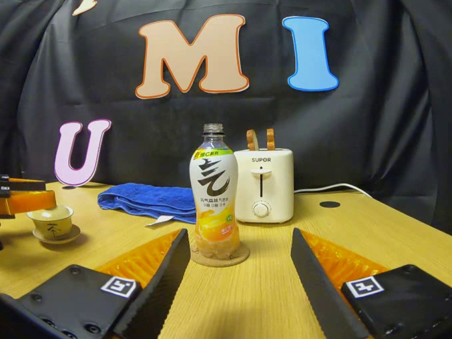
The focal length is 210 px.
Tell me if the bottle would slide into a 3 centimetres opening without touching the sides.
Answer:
Nope.
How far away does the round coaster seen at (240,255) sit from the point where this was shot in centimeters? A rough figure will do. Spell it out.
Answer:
Twenty-seven centimetres.
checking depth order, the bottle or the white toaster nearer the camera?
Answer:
The bottle.
